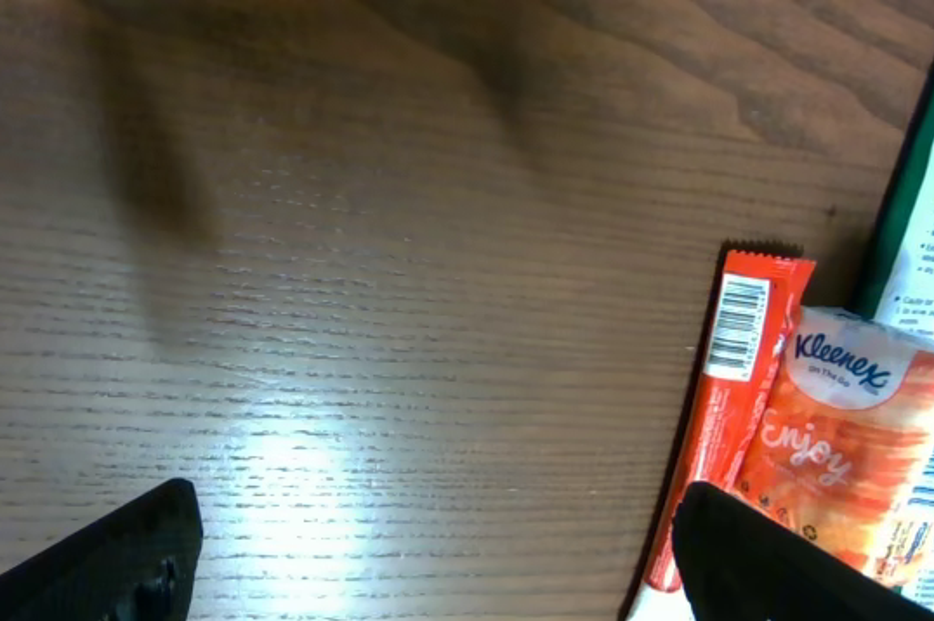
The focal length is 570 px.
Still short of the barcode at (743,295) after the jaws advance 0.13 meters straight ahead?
No.
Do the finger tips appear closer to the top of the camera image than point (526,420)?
No.
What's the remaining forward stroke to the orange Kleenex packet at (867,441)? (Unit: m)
~0.062 meters.
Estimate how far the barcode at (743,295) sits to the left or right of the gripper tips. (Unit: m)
Right by 0.099 meters.
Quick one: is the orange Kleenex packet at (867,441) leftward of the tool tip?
No.
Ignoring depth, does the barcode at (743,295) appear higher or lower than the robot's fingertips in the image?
Higher.
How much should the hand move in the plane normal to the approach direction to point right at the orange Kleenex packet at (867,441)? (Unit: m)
Right by 0.130 meters, down by 0.036 meters.
